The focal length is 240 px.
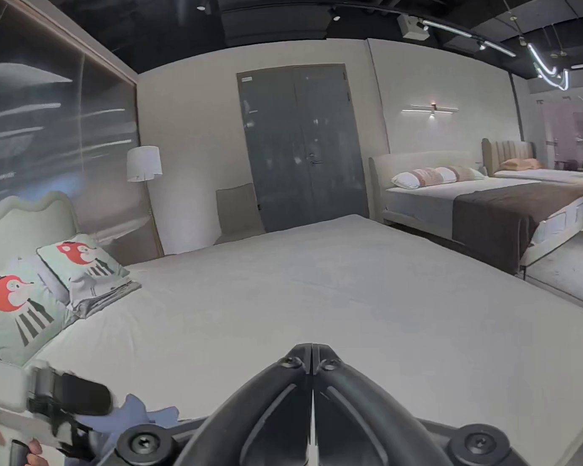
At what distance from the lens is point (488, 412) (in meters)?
0.165

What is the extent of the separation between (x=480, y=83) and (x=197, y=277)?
5.169 metres

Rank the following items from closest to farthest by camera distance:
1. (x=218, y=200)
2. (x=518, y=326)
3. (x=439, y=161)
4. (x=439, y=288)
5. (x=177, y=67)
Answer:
(x=518, y=326) → (x=439, y=288) → (x=218, y=200) → (x=177, y=67) → (x=439, y=161)

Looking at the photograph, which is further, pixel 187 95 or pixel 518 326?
pixel 187 95

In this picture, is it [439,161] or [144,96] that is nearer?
[144,96]

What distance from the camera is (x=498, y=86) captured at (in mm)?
2914

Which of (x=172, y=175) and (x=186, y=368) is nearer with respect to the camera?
(x=186, y=368)

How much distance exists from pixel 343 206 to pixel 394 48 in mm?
2616

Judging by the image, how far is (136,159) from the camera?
1925mm

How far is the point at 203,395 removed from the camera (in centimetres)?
31.6

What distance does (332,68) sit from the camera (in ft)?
8.896

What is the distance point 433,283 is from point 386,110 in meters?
3.148

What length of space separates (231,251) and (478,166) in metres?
4.100

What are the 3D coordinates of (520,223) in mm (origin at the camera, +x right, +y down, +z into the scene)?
(1346, -73, 980)

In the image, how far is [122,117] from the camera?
7.205 ft

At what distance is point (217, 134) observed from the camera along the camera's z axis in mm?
2740

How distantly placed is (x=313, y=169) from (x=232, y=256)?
2155mm

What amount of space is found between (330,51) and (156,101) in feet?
7.815

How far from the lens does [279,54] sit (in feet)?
8.544

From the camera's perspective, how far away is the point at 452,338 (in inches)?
12.48

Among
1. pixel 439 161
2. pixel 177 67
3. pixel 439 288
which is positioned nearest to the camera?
pixel 439 288

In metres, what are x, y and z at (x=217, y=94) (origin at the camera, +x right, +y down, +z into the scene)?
(-0.968, -1.744, 2.637)

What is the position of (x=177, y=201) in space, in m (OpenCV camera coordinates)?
(-1.445, -0.407, 2.811)
